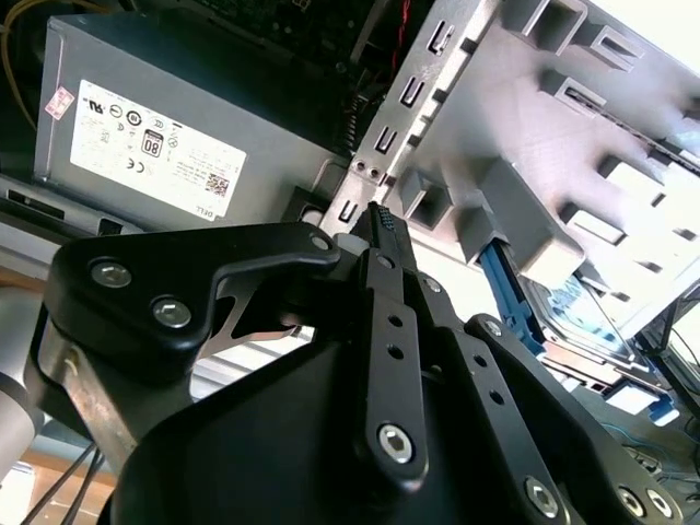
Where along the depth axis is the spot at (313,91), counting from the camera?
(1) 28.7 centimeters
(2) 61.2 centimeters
(1) 28.7 centimeters
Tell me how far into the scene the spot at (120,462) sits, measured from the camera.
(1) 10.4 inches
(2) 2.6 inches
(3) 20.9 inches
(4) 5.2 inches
(2) 2.6 inches
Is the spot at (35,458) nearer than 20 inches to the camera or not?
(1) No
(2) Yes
(1) No
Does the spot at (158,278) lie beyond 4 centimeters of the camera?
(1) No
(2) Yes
(2) Yes
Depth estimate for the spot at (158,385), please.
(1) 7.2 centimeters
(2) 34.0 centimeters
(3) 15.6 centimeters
(1) 7.2 centimeters
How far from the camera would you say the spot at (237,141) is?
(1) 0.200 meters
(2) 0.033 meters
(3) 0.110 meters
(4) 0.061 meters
(1) 0.200 meters
